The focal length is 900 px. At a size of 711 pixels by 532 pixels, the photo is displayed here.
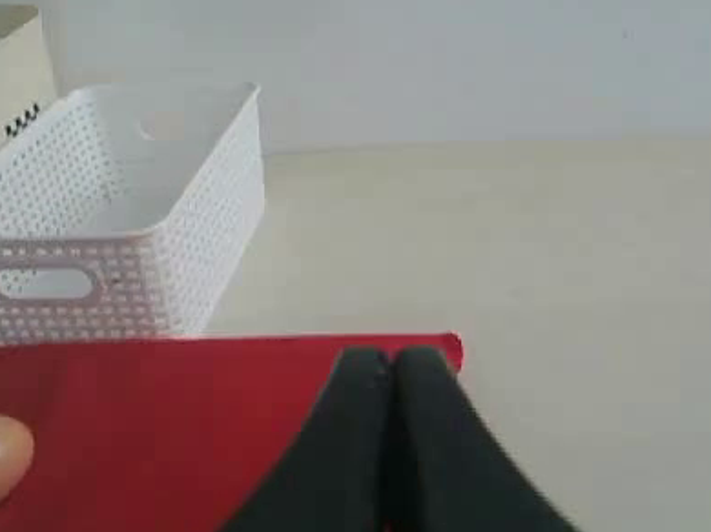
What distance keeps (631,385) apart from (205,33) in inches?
16.47

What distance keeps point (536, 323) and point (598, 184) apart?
0.168m

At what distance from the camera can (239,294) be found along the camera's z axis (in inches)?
22.16

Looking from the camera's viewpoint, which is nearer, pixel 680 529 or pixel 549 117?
pixel 680 529

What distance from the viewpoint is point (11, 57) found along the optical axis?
592 mm

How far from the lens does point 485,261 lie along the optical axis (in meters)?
0.563

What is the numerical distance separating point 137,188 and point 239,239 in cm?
13.3

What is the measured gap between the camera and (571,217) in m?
0.596

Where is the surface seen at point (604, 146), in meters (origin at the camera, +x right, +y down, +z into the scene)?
(0.190, -0.091, 0.676)

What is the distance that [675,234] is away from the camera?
22.24 inches

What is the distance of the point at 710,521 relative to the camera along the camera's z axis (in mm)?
385

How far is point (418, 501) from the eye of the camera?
0.086m

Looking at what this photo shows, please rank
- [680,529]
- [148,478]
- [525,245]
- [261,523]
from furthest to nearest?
[525,245], [148,478], [680,529], [261,523]

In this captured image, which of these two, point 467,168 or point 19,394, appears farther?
point 467,168

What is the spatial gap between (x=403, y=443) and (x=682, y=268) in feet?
1.561

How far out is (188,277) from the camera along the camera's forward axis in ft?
1.664

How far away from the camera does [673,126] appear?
0.678 m

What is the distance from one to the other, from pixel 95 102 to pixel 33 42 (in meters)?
0.059

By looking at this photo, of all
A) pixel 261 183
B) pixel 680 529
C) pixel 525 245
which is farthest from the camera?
pixel 261 183

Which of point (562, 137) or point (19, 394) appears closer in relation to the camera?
point (19, 394)

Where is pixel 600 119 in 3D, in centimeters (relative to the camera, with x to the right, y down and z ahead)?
(19.0, -11.3, 68.3)

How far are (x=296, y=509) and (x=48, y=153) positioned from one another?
22.42 inches

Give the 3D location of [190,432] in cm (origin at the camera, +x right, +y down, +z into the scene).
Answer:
(-8.0, 8.0, 45.3)
